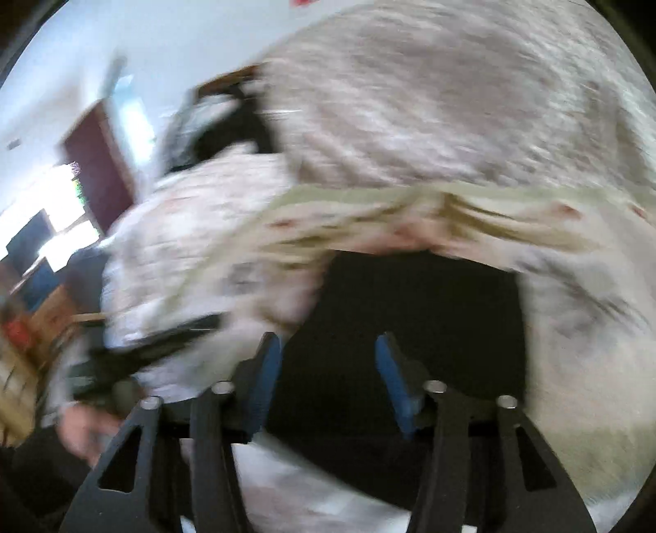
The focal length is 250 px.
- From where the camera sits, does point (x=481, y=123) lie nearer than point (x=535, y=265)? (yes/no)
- No.
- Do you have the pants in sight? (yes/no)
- Yes.
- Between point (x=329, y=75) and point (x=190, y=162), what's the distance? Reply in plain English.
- ~44.8 cm
